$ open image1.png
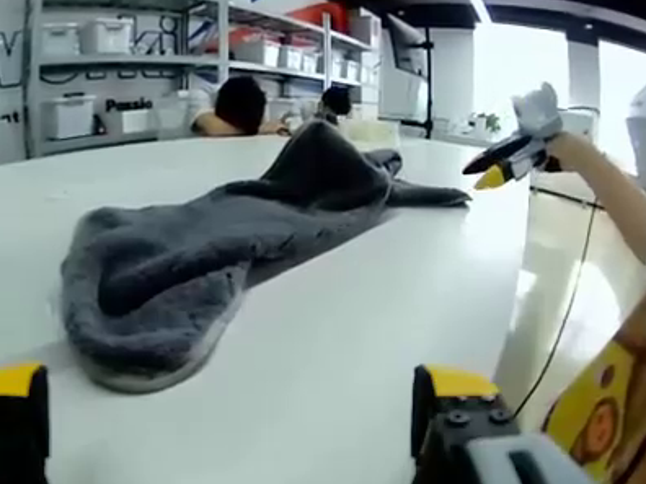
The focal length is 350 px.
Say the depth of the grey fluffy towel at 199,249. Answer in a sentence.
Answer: Along the camera's viewing axis, the grey fluffy towel at 199,249 is 238 mm out.
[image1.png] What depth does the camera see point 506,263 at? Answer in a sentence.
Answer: Point 506,263 is at a depth of 353 mm.
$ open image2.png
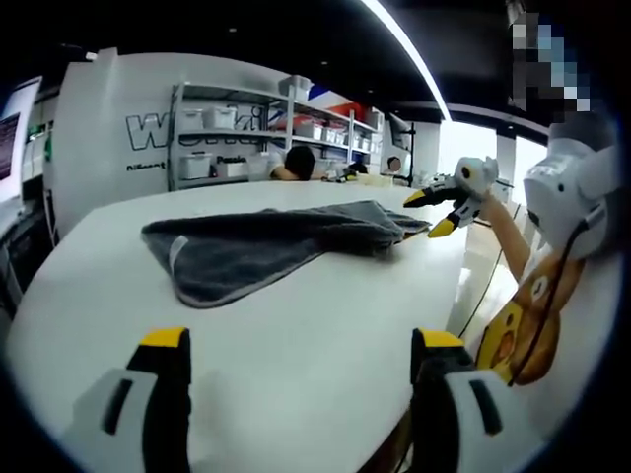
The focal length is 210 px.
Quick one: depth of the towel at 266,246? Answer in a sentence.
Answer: The towel at 266,246 lies at roughly 336 mm from the camera.
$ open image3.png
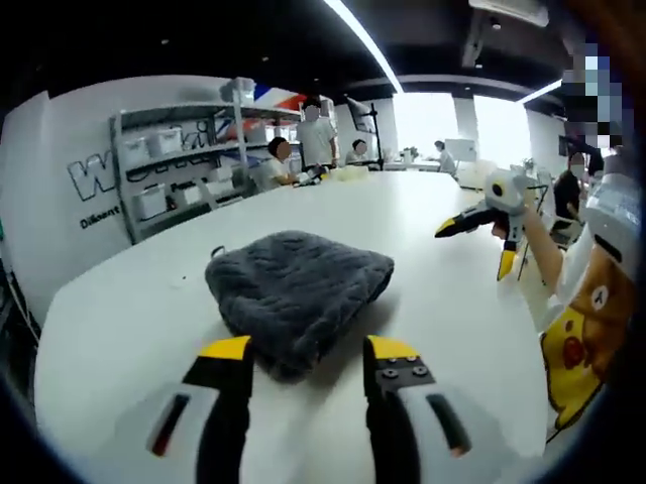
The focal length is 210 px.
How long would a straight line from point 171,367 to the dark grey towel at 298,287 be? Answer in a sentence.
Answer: Measured in 3D, the distance from point 171,367 to the dark grey towel at 298,287 is 191 mm.
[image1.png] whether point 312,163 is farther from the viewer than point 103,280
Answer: Yep
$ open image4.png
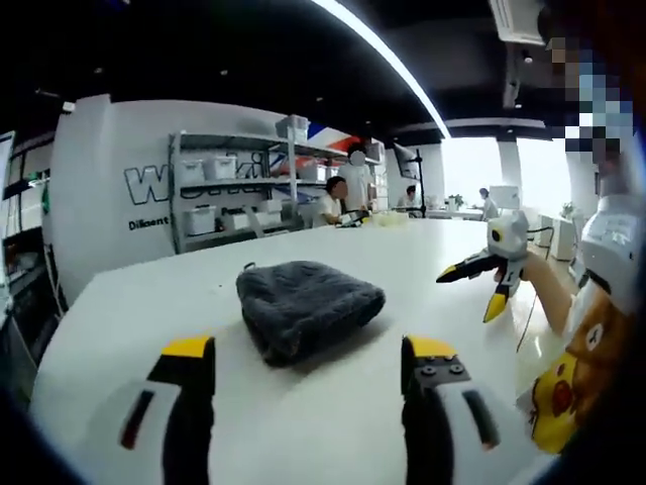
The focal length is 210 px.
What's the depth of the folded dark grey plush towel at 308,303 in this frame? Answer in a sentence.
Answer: The folded dark grey plush towel at 308,303 lies at roughly 271 mm from the camera.
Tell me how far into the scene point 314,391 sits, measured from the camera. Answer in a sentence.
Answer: The z-distance from the camera to point 314,391 is 187 mm.
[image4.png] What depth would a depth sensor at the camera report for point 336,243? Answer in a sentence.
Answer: Point 336,243 lies at roughly 1001 mm from the camera.
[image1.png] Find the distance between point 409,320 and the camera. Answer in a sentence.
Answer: The depth of point 409,320 is 245 mm.
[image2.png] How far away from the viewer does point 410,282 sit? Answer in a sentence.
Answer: From where the picture was taken, point 410,282 is about 266 mm away.
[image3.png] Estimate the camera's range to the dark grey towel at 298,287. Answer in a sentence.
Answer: The image puts the dark grey towel at 298,287 at a depth of 215 mm.
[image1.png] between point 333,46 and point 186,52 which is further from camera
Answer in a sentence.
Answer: Given point 333,46 and point 186,52, the farther one from the lens is point 333,46.
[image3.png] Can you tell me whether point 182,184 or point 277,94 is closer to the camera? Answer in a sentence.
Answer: Out of point 182,184 and point 277,94, closest to the camera is point 182,184.
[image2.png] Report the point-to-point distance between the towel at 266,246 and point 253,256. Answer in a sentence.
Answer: The real-world distance between the towel at 266,246 and point 253,256 is approximately 46 mm.
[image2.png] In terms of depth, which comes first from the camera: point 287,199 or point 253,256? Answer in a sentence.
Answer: Between point 253,256 and point 287,199, the nearer to the camera turns out to be point 253,256.
